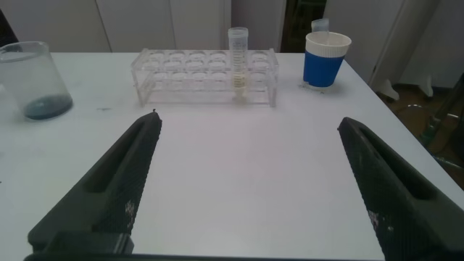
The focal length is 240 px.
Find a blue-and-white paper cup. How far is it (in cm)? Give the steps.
Position in the image: (316, 78)
Opposite edges: (325, 88), (329, 31)
Size in the image = sqrt((329 - 325)^2 + (88 - 31)^2) = 57 px
True size: about 10.4 cm
Depth = focal length * true size / size in the image = 240 * 10.4 / 57 = 43.8 cm
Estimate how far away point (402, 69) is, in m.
1.74
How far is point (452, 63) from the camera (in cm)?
165.0
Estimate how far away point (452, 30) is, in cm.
153.7
